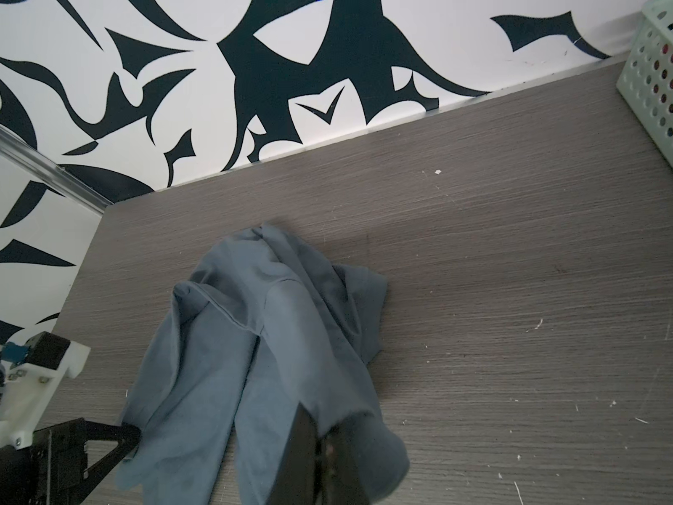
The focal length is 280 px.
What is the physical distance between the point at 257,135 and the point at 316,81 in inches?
5.84

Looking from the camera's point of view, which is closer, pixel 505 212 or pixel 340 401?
pixel 340 401

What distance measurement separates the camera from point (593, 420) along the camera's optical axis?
23.5 cm

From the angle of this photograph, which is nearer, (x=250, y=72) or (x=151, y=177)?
(x=250, y=72)

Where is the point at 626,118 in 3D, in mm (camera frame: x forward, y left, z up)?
(341, -339, 147)

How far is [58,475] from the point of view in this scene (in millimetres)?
220

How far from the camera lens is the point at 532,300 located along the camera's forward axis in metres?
0.287

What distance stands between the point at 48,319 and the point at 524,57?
950mm

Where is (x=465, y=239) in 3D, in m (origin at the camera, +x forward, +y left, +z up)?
(0.338, -0.151, 0.014)

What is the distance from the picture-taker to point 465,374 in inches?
10.91

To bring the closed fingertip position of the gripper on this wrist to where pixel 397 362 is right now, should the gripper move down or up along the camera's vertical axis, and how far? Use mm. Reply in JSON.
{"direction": "down", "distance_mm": 59}

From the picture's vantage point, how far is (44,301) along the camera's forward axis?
22.28 inches

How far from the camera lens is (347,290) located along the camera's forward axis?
0.332m

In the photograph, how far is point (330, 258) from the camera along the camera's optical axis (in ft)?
1.276

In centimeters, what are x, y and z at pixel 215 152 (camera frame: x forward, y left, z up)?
(55.2, 23.9, 18.3)

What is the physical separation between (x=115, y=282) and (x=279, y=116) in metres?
0.418

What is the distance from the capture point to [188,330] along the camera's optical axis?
0.350 meters

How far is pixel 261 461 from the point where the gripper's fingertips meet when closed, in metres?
0.245

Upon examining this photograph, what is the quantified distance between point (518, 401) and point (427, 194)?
23.9cm

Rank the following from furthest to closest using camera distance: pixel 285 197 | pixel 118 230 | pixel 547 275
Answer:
pixel 118 230 → pixel 285 197 → pixel 547 275

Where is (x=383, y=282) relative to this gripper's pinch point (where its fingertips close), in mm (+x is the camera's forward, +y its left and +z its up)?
(246, -59, 18)

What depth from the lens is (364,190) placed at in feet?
1.382

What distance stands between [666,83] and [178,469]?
0.630m

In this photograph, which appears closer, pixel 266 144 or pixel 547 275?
pixel 547 275

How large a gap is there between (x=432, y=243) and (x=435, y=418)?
17.9cm

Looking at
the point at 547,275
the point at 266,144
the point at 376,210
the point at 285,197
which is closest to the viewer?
the point at 547,275

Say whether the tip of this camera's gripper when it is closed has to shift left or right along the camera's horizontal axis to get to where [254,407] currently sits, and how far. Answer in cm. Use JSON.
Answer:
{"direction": "left", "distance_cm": 8.6}
